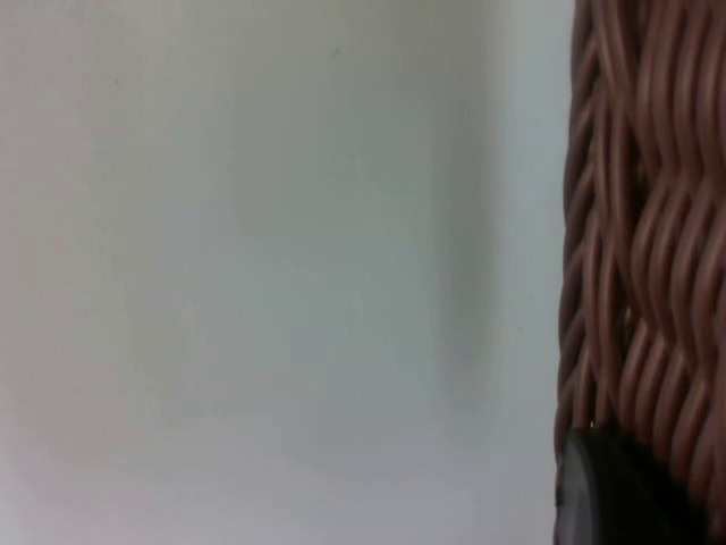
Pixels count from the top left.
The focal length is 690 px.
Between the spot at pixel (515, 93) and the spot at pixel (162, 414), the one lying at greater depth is the spot at pixel (515, 93).
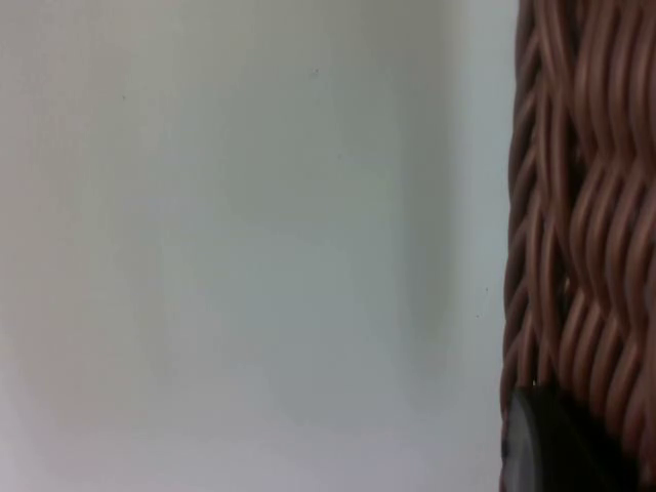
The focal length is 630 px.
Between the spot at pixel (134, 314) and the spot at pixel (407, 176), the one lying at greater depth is the spot at pixel (407, 176).
